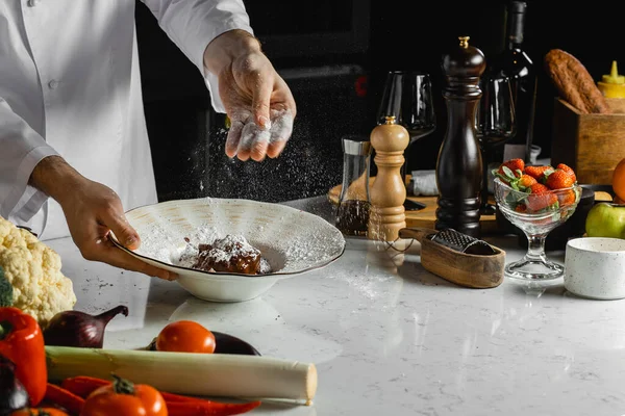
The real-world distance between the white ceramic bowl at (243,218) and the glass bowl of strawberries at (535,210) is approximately 0.39 m.
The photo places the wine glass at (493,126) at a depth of 2.00 m.
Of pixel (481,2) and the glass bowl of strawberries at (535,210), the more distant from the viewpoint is pixel (481,2).
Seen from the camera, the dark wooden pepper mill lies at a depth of 1.87 m.
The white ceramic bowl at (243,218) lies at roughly 1.79 m from the camera.
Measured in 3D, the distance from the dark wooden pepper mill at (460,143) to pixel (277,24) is 0.84 m.
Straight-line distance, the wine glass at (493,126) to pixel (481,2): 0.67 m.
